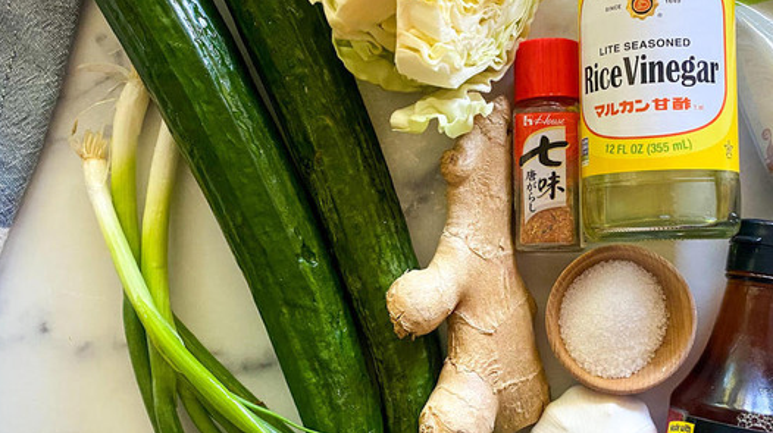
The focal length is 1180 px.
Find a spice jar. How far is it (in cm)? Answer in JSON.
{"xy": [547, 146], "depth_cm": 48.7}
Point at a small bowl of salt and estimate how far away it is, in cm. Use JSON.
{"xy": [620, 319], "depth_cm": 48.2}
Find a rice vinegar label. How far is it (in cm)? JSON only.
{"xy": [656, 49], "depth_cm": 45.1}
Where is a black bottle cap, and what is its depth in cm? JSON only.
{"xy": [767, 250], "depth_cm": 45.8}
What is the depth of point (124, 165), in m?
0.515
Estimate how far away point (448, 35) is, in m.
0.444
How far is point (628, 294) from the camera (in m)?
0.484
